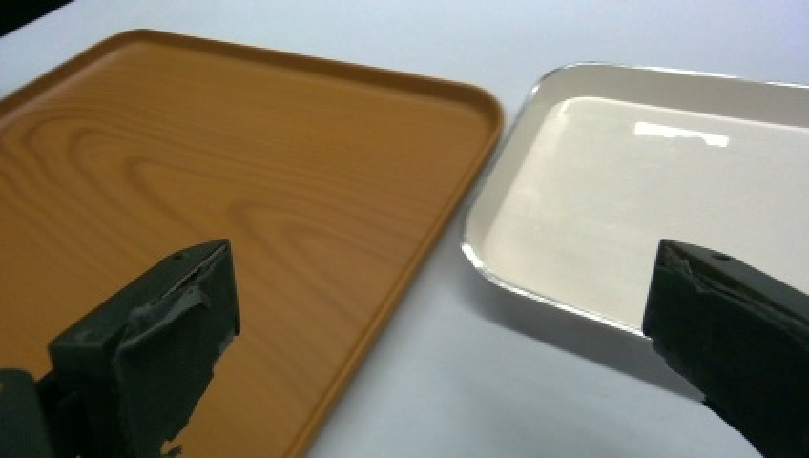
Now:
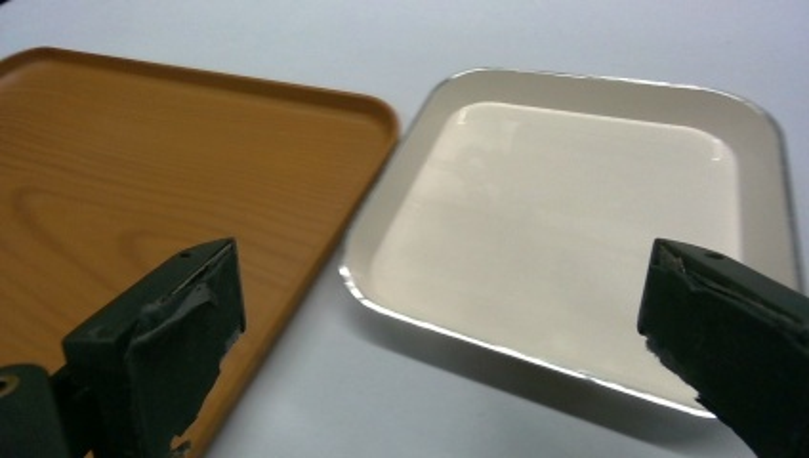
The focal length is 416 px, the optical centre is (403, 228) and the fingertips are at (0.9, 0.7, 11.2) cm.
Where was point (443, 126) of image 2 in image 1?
[546, 119]
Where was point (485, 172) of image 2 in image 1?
[593, 166]
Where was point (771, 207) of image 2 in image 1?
out of view
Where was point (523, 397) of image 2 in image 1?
[647, 381]
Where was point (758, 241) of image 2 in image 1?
out of view
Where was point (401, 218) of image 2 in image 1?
[510, 205]
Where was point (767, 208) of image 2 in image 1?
out of view
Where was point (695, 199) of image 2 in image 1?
out of view
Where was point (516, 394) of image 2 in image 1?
[640, 377]
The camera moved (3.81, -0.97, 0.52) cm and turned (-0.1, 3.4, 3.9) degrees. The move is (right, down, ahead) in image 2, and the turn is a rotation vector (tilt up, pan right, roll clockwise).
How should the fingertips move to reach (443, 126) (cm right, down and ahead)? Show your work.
In image 1: (546, 119)
Lens distortion: small
Without the rotation = (546, 119) rotated by (0.1, -3.4, -3.9) degrees = (511, 112)
Shift in x = 511 - 443 = 68 px
Pixels from centre = 511 - 403 = 108 px
Depth = (focal length * move right - pixels from centre * move ahead) / shift = (416 * 3.81 - 108 * 0.52) / 68 = (1584.96 - 56.16) / 68 = 1528.8 / 68 = 22.5 cm
Right of the camera = (x - centre x) * depth / focal length = (443 - 403) * 22.5 / 416 = 2.2 cm
Down from the camera = (y - centre y) * depth / focal length = (126 - 228) * 22.5 / 416 = -5.5 cm
From the fingertips = (right, down, depth) - fingertips = (2.2, -5.5, 22.5) - (0.9, 0.7, 11.2) = (1.3, -6.2, 11.3) cm
Between the fingers? no
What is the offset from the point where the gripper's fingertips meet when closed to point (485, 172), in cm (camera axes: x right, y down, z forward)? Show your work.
In image 1: (593, 166)
Lens distortion: small
Without the rotation = (593, 166) rotated by (0.1, -3.4, -3.9) degrees = (559, 155)
Shift in x = 559 - 485 = 74 px
Pixels from centre = 559 - 403 = 156 px
Depth = (focal length * move right - pixels from centre * move ahead) / shift = (416 * 3.81 - 156 * 0.52) / 74 = (1584.96 - 81.12) / 74 = 1503.84 / 74 = 20.3 cm
Right of the camera = (x - centre x) * depth / focal length = (485 - 403) * 20.3 / 416 = 4.0 cm
Down from the camera = (y - centre y) * depth / focal length = (172 - 228) * 20.3 / 416 = -2.7 cm
From the fingertips = (right, down, depth) - fingertips = (4.0, -2.7, 20.3) - (0.9, 0.7, 11.2) = (3.1, -3.4, 9.1) cm
Between the fingers? no
